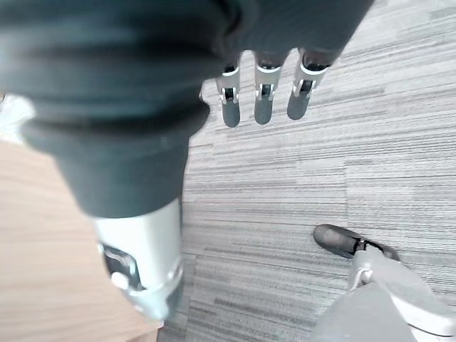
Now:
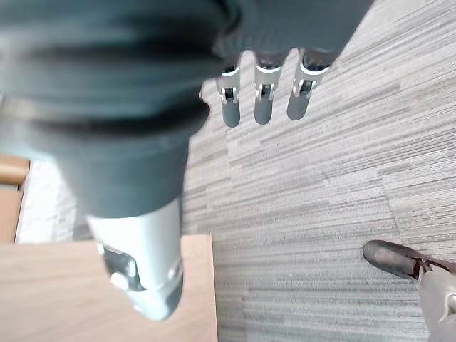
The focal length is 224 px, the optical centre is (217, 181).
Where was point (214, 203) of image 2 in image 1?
[191, 166]
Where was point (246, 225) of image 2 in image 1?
[217, 190]
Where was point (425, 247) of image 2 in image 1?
[365, 232]
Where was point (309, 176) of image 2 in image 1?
[285, 155]
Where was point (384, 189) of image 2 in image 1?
[345, 177]
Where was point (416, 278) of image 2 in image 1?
[352, 255]
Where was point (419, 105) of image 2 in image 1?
[395, 110]
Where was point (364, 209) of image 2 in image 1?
[324, 193]
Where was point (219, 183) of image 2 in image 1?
[201, 148]
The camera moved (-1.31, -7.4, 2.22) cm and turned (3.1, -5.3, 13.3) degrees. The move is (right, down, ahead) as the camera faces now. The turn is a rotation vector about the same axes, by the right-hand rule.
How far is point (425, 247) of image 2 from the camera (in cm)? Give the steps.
Same point in image 1: (365, 232)
Lens distortion: small
Without the rotation = (365, 232) rotated by (-3.1, 5.3, -13.3) degrees = (409, 208)
Shift in y = 208 − 247 = -39 px
Pixels from centre = 208 − 181 = 27 px
Depth = (focal length × move down − pixels from centre × move ahead) / shift = (224 × (-7.4) − 27 × 2.22) / (-39) = (-1657.6 − 59.94) / (-39) = -1717.54 / (-39) = 44.0 cm
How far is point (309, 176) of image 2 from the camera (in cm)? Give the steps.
Same point in image 1: (285, 155)
Lens distortion: small
Without the rotation = (285, 155) rotated by (-3.1, 5.3, -13.3) degrees = (301, 149)
Shift in y = 149 − 176 = -27 px
Pixels from centre = 149 − 181 = -32 px
Depth = (focal length × move down − pixels from centre × move ahead) / shift = (224 × (-7.4) − (-32) × 2.22) / (-27) = (-1657.6 − (-71.04)) / (-27) = -1586.56 / (-27) = 58.8 cm
